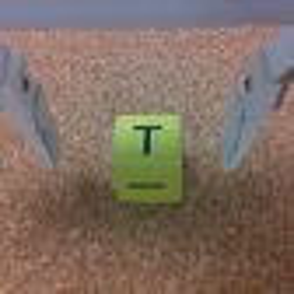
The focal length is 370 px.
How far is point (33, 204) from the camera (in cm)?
20.6
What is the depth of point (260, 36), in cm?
30.5
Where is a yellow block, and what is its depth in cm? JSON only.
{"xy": [152, 159], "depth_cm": 17.2}
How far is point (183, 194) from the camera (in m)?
0.21
